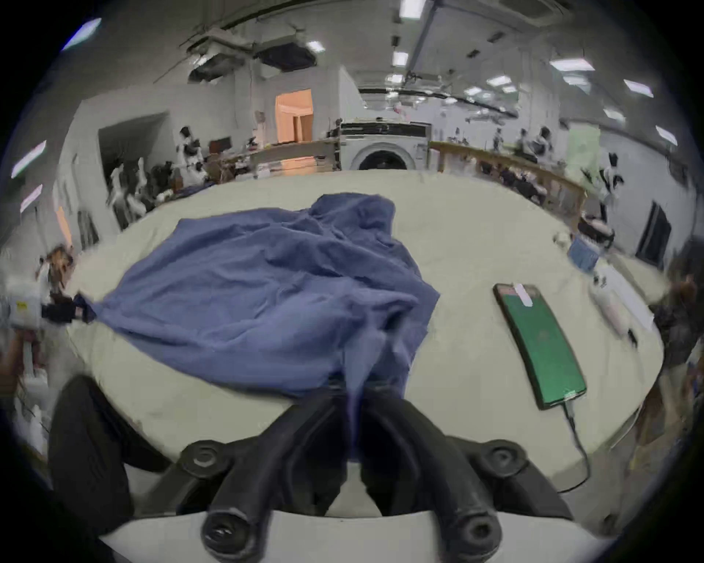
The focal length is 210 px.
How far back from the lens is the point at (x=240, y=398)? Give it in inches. 5.6
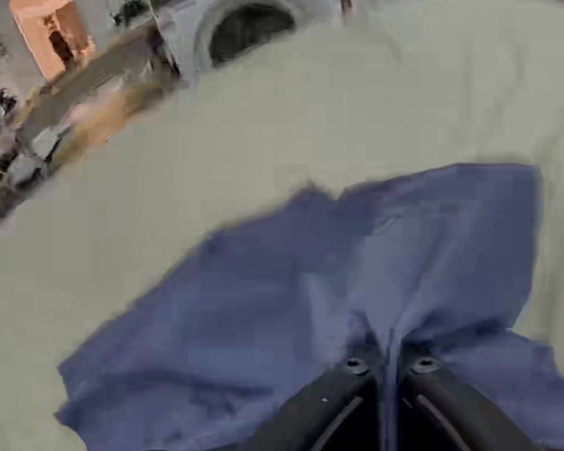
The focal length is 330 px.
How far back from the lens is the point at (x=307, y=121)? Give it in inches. 15.0
